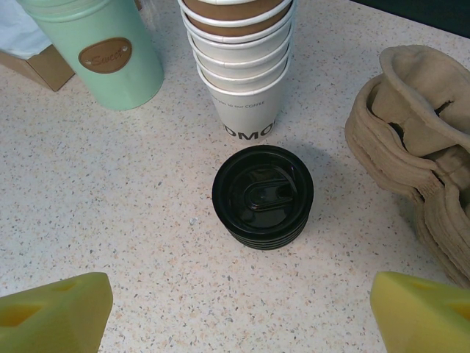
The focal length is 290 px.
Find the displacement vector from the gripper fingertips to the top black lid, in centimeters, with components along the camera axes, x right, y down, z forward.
[2.5, -3.0, 18.5]

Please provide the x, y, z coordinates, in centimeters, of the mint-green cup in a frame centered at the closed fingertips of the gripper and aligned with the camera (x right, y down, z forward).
[-14.1, -18.3, 20.3]

